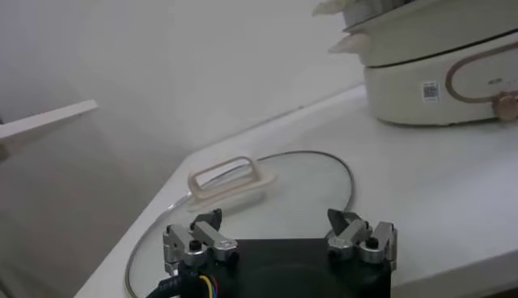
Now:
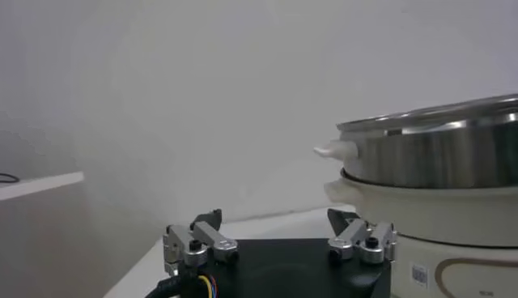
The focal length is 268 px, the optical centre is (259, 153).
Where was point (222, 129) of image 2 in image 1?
[215, 38]
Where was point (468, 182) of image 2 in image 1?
out of view
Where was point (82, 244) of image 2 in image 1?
[114, 182]
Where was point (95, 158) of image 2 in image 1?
[98, 97]
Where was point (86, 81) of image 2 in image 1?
[61, 16]
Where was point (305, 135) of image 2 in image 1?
[300, 25]
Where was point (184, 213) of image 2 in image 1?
[198, 132]
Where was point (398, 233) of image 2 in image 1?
[407, 61]
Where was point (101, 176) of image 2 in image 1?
[110, 115]
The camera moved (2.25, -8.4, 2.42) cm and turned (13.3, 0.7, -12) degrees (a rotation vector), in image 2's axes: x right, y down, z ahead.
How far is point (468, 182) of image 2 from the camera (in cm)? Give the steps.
Match in image 1: out of view, so can't triangulate
Estimated depth ≈ 23.1 cm
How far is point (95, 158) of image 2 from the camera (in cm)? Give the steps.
Match in image 1: (98, 97)
Lens distortion: small
Without the rotation = (98, 97) rotated by (-13.3, -0.7, 12) degrees = (108, 128)
Shift in y = 128 - 158 = -30 px
Pixels from centre = 128 - 153 = -25 px
Depth = (focal length × move down - pixels from centre × move ahead) / shift = (268 × (-8.4) - (-25) × 2.42) / (-30) = (-2251.2 - (-60.5)) / (-30) = -2190.7 / (-30) = 73.0 cm
